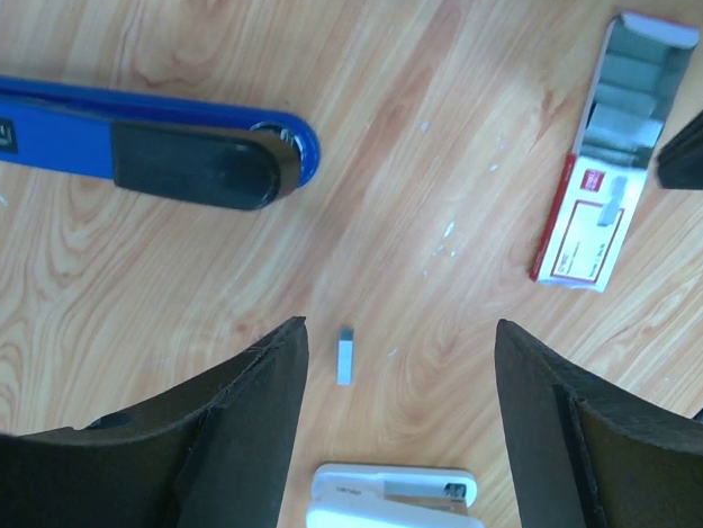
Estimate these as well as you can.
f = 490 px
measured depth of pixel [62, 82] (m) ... 0.231
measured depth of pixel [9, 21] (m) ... 0.223
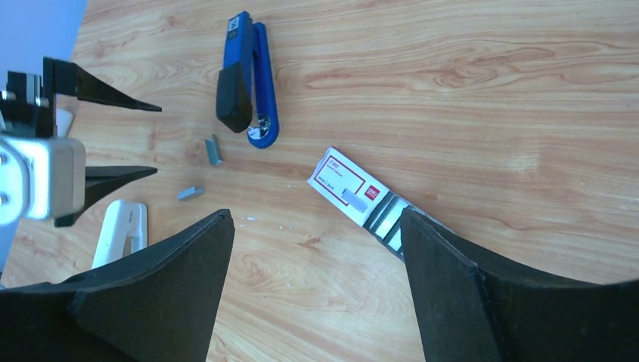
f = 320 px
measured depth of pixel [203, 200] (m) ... 0.367
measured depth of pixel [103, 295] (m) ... 0.061
